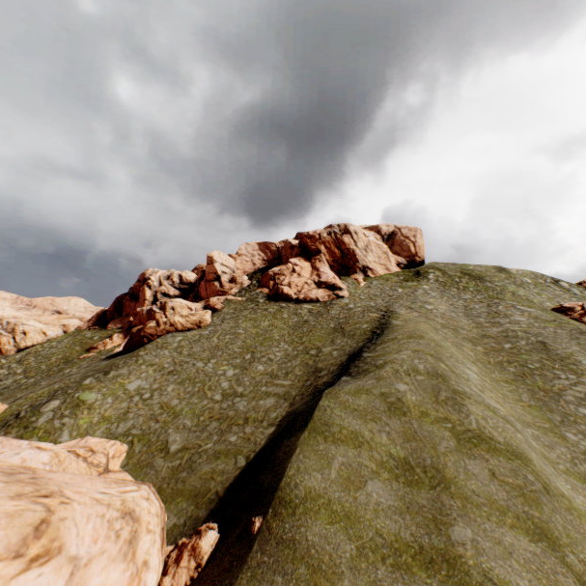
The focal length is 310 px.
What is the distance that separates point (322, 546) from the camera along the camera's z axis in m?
9.49

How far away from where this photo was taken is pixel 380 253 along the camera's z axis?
5827 centimetres

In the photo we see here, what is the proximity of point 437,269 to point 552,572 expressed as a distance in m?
49.0

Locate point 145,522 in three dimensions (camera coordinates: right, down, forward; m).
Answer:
(-5.21, 8.14, 11.02)

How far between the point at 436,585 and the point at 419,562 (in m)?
0.68

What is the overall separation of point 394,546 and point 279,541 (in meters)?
3.61

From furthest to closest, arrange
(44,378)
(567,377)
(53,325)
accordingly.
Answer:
(53,325), (44,378), (567,377)

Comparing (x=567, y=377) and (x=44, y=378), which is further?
(x=44, y=378)

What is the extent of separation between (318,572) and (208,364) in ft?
83.9

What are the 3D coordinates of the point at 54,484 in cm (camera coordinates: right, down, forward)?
(-798, 641, 1049)

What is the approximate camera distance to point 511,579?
28.4ft

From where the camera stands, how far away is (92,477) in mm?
11938

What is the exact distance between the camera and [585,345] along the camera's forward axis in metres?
28.9

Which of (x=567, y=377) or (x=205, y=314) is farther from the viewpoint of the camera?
(x=205, y=314)

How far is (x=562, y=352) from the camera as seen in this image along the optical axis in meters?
27.2

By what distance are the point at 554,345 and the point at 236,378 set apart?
99.5 feet

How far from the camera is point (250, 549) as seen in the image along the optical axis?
32.6ft

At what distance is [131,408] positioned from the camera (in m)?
26.5

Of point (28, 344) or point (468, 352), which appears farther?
point (28, 344)

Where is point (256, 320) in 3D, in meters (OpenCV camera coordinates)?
(-4.99, 3.75, 42.35)

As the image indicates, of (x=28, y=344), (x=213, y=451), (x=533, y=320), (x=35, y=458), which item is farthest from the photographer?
(x=28, y=344)

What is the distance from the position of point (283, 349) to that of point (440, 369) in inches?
730

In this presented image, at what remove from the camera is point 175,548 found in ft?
39.7
